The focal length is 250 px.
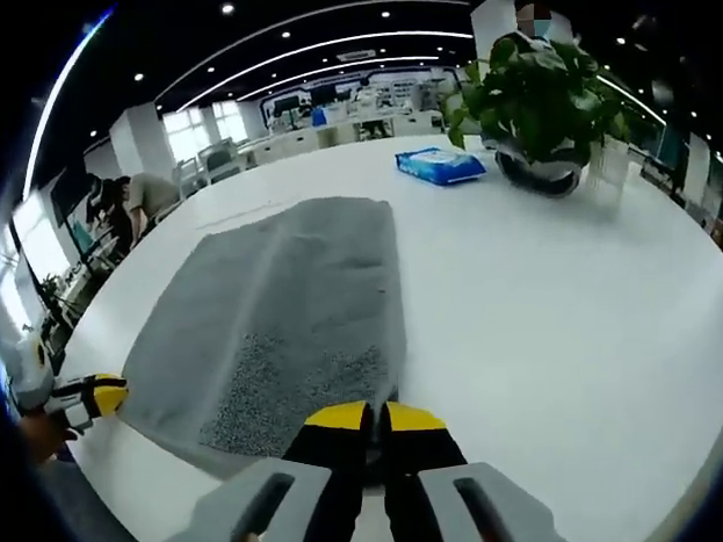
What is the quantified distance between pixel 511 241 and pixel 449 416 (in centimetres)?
20.6

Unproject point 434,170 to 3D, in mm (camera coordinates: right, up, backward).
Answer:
(125, 178, -389)

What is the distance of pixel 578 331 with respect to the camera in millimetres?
136

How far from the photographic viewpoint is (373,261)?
0.746ft

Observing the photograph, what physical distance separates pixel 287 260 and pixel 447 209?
223mm

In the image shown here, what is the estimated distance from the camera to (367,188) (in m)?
0.434

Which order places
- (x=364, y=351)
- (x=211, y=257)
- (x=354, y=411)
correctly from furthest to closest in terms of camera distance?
(x=211, y=257)
(x=364, y=351)
(x=354, y=411)

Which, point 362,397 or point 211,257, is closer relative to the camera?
point 362,397

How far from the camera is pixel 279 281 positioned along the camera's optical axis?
8.69 inches

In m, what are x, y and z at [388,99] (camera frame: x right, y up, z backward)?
(0.594, 4.155, -4.819)

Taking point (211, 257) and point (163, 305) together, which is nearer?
point (163, 305)

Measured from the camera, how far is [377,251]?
24.4cm

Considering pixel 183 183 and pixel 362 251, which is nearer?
pixel 362 251

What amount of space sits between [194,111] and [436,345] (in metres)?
6.078

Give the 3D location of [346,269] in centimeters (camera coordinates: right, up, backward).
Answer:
(-1.3, 0.1, -22.0)

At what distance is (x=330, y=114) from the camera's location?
2.490 m

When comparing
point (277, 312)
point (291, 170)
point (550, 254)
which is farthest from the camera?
point (291, 170)

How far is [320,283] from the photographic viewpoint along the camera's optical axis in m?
0.211

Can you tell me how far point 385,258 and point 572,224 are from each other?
0.926 ft

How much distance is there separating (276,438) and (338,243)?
197 millimetres

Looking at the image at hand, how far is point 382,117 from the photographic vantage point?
226.9 centimetres

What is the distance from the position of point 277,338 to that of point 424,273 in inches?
5.54

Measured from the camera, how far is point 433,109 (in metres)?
2.505
